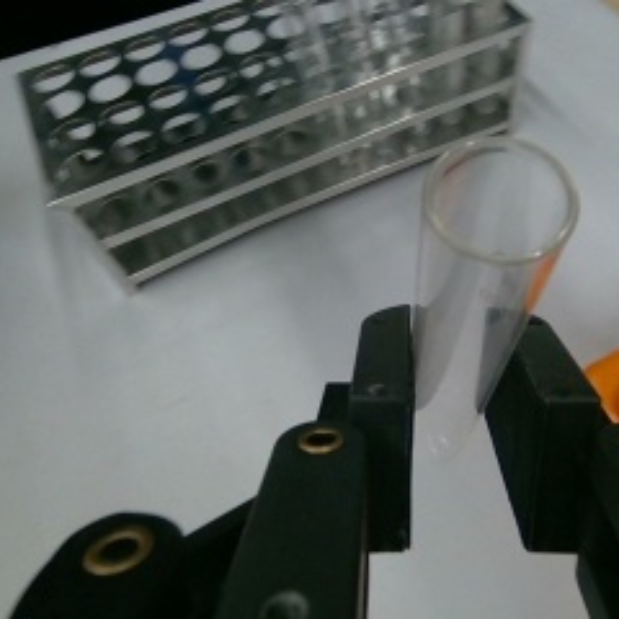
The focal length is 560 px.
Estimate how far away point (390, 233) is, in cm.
30.8
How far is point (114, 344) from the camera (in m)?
0.282
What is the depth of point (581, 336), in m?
0.269
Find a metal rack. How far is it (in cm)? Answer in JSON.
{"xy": [210, 122], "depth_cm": 25.5}
